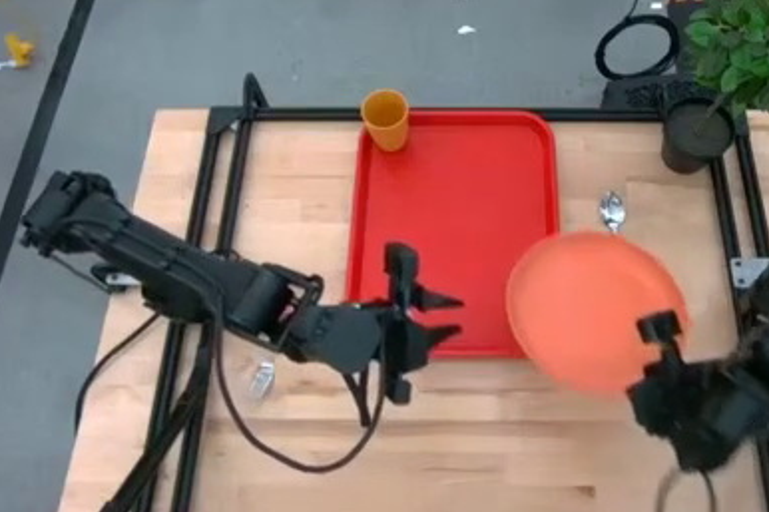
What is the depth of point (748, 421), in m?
0.595
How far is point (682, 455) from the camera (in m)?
0.702
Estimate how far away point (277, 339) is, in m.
0.623
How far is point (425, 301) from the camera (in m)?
0.706
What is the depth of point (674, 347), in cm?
73.8
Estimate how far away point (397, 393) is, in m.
0.718
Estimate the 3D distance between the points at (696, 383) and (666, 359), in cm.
6.6
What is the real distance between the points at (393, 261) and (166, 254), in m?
0.230
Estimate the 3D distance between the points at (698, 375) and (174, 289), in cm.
69.5
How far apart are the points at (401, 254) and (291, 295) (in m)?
0.122
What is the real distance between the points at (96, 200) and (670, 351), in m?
0.639
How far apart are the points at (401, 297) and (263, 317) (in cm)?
15.5
